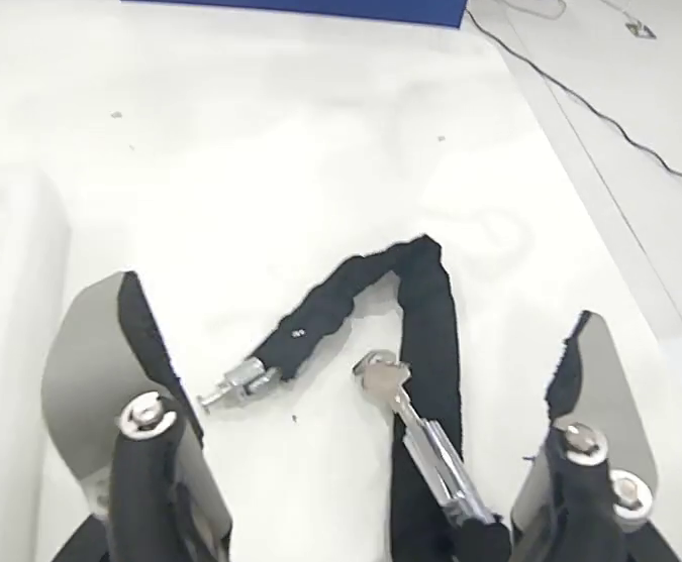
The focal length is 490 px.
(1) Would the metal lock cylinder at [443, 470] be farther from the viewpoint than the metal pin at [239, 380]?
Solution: no
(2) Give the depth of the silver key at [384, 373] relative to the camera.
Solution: approx. 244 millimetres
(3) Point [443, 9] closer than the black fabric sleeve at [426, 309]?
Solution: no
